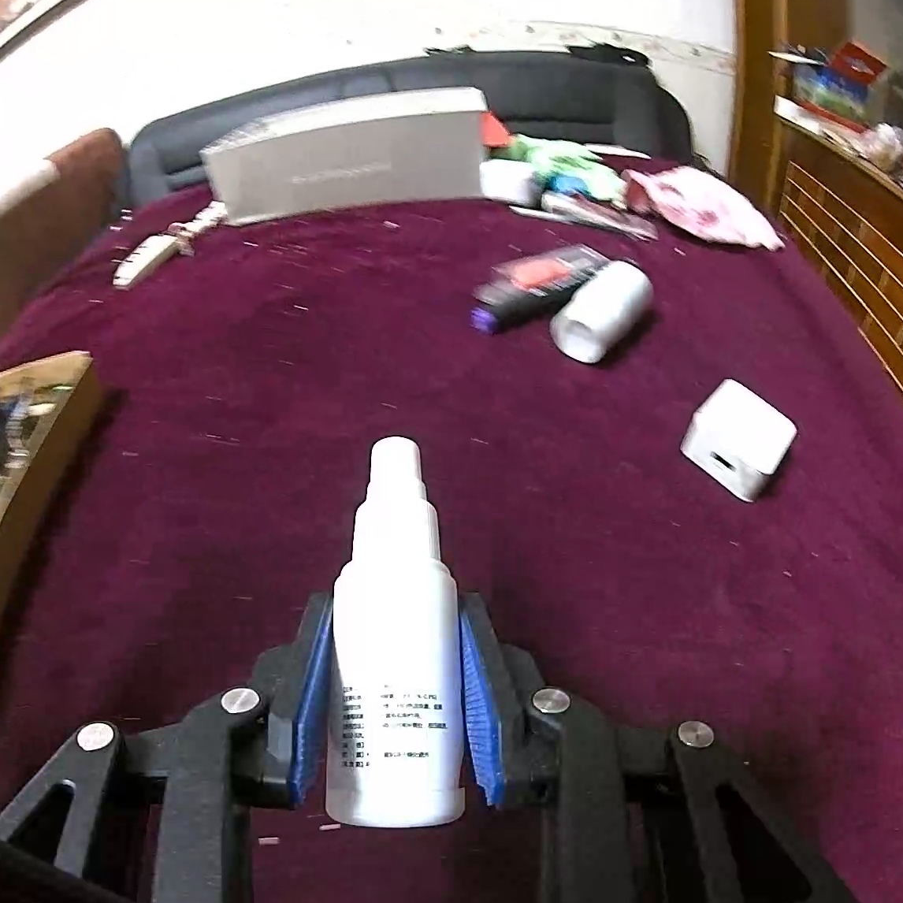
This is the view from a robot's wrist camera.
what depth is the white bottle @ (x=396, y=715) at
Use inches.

About 3.5 inches.

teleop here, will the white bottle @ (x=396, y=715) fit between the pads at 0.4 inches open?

No.

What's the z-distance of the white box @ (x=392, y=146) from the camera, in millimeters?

About 368 millimeters.

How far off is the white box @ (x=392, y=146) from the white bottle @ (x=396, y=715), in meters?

About 0.456 meters.

